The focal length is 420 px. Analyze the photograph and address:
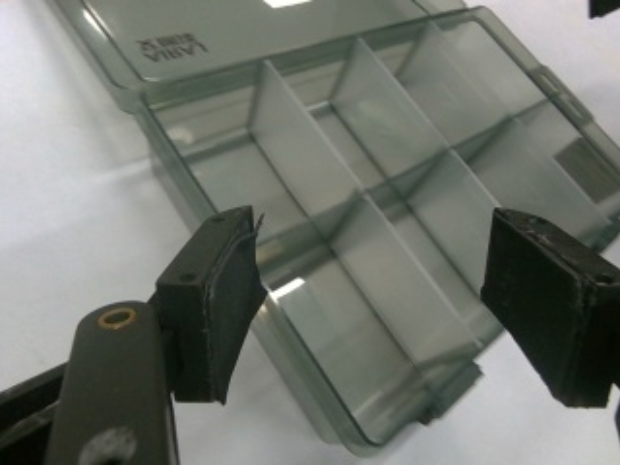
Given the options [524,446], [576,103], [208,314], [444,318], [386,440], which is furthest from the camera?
[576,103]

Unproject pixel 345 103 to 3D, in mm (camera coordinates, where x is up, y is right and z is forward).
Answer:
(63, 18, 206)

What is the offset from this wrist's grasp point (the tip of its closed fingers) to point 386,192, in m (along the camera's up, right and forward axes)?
(0.018, 0.016, 0.060)

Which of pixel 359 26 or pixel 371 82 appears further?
pixel 359 26

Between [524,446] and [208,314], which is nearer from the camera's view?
[208,314]

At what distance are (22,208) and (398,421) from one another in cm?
14.6

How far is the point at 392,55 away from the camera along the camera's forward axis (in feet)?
0.719

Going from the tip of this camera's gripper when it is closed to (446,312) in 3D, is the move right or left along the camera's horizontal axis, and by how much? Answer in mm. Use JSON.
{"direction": "right", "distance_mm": 30}

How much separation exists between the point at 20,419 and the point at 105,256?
0.099 metres

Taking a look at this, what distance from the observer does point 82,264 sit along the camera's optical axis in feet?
0.495

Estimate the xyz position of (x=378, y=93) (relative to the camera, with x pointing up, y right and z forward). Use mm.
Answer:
(62, 31, 186)

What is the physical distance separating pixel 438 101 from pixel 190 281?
7.40 inches

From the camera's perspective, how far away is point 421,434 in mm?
157

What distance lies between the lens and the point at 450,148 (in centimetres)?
16.6

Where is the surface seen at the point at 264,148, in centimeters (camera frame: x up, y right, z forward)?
(3.8, -2.0, 18.9)

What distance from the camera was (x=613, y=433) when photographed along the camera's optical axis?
0.179m

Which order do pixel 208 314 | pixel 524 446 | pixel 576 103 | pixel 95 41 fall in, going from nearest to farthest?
1. pixel 208 314
2. pixel 524 446
3. pixel 95 41
4. pixel 576 103

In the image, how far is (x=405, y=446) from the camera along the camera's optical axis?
0.153 m

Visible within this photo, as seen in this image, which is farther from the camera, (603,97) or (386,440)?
(603,97)

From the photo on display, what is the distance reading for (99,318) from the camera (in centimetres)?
6.9

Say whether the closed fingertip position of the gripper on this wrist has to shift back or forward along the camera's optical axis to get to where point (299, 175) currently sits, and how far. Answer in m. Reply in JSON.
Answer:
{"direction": "forward", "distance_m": 0.064}

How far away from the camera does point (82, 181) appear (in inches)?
6.46

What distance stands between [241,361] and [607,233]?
0.544 ft

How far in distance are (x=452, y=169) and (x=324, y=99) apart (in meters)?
0.079

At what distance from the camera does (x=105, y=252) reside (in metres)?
0.155

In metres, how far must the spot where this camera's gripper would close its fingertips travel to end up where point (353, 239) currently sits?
0.051

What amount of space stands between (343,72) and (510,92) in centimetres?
10.3
